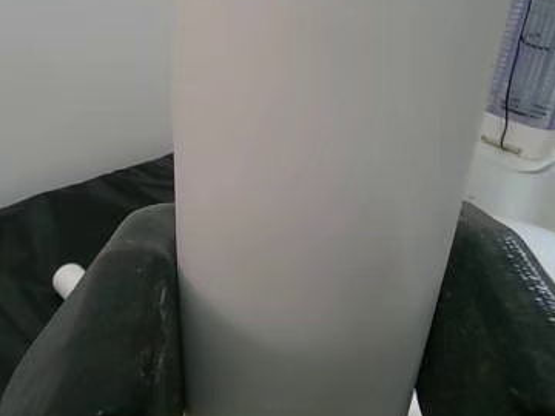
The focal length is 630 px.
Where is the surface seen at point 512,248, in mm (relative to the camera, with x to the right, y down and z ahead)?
(27, 5, 74)

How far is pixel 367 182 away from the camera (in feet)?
0.199

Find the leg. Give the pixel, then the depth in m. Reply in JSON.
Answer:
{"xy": [326, 162], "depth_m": 0.060}

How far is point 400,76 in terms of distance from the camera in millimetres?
58

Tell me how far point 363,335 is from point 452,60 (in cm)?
3.0

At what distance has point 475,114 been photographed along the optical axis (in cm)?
6.5

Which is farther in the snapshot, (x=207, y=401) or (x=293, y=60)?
(x=207, y=401)

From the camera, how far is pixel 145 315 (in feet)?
0.212

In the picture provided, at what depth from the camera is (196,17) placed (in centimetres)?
6.1

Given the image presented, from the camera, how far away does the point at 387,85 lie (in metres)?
0.058

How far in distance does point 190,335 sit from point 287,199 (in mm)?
24

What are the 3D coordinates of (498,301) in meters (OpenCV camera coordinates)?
(0.023, 0.010, 0.066)

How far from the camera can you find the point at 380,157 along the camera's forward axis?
0.197 feet

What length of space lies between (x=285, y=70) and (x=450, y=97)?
17 millimetres

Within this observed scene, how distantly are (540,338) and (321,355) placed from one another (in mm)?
22

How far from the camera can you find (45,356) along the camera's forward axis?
0.060 m
